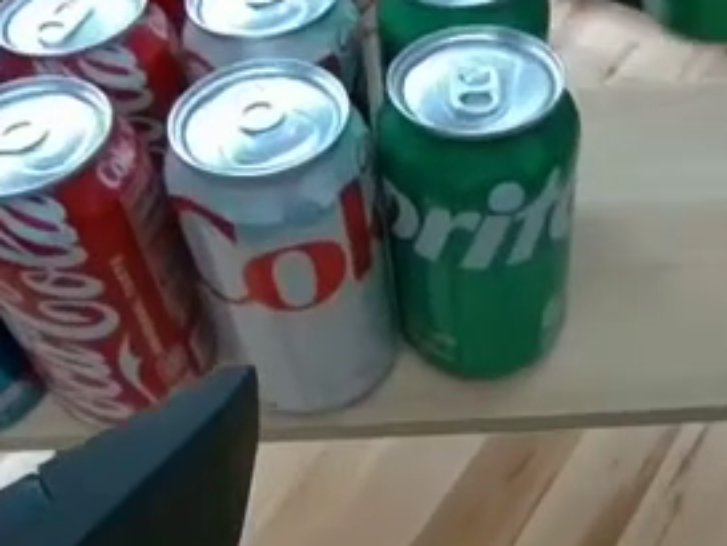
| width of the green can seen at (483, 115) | 2.3 in. |
